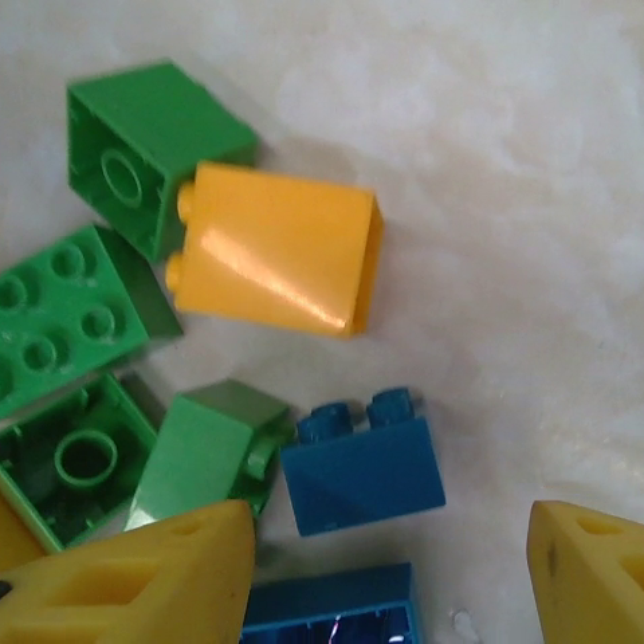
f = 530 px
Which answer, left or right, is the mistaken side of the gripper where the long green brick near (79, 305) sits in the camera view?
Right
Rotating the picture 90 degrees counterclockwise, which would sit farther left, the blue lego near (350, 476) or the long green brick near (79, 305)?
The long green brick
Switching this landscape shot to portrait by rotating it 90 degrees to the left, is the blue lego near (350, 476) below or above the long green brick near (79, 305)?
Above
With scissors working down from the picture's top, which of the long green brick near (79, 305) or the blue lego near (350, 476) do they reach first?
The long green brick
